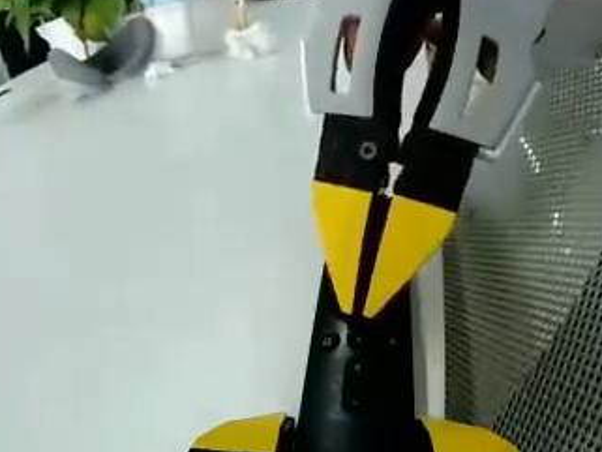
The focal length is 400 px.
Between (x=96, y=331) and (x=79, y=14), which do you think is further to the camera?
(x=79, y=14)

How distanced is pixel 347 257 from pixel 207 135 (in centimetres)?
23.2

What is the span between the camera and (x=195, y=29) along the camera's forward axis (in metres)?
0.538

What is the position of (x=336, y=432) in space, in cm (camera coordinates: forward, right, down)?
(10.4, 0.9, 6.0)

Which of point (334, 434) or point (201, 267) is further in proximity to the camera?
point (201, 267)

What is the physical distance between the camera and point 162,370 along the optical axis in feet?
0.489

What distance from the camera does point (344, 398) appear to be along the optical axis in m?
0.116

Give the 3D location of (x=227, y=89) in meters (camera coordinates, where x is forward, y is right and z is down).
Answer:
(0.426, -0.086, -0.153)

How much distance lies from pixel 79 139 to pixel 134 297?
26.7 centimetres

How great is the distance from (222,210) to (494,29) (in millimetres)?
178

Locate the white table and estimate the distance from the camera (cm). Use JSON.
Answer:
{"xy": [77, 301], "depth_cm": 18.3}

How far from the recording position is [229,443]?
0.086 meters

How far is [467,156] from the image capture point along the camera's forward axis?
0.111 metres

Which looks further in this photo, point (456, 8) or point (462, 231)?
point (462, 231)

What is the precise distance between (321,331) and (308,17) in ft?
2.860

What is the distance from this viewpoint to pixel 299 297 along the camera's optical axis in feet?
0.575

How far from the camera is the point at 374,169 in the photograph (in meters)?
0.122

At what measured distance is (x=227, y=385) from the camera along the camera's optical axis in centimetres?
14.2

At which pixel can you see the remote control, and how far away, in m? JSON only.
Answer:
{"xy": [349, 385], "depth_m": 0.122}
